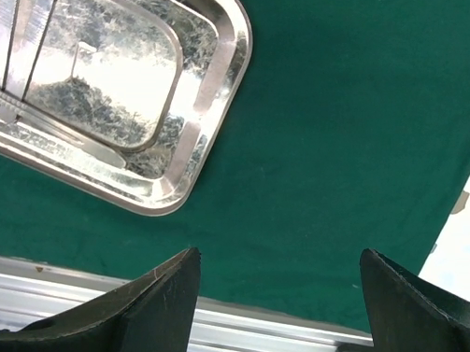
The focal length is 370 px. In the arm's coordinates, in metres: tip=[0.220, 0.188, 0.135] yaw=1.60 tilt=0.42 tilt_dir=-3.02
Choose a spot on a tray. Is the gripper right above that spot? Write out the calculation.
Tray: pixel (133, 77)
Going straight down, the gripper lands at: (288, 163)
Gap right in the image ≈ -0.099 m
Gap up in the image ≈ 0.057 m
Image right, in the arm's axes = (cos(yaw), sin(yaw)) = (cos(1.60), sin(1.60)) = (-0.029, 1.000)
Image up, in the arm's axes = (-sin(yaw), cos(yaw)) = (-1.000, -0.029)
Move = gap right × image right + gap up × image up = -0.099 × (-0.029, 1.000) + 0.057 × (-1.000, -0.029) = (-0.054, -0.101) m
Goal = tip + move = (0.220, 0.188) + (-0.054, -0.101) = (0.166, 0.087) m
Length of the move = √((-0.054)² + (-0.101)²) = 0.115 m
Lined up (within 0.02 m)? 0.115 ≥ 0.02, so no
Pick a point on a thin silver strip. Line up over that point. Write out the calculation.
Thin silver strip: pixel (251, 345)
Going straight down, the gripper lands at: (288, 163)
Gap right in the image ≈ -0.036 m
Gap up in the image ≈ -0.191 m
Image right, in the arm's axes = (cos(yaw), sin(yaw)) = (cos(1.60), sin(1.60)) = (-0.029, 1.000)
Image up, in the arm's axes = (-sin(yaw), cos(yaw)) = (-1.000, -0.029)
Move = gap right × image right + gap up × image up = -0.036 × (-0.029, 1.000) + (-0.191) × (-1.000, -0.029) = (0.192, -0.030) m
Goal = tip + move = (0.220, 0.188) + (0.192, -0.030) = (0.412, 0.158) m
Length of the move = √(0.192² + (-0.030)²) = 0.194 m
Lined up to begin with (within 0.02 m)? 0.194 ≥ 0.02, so no
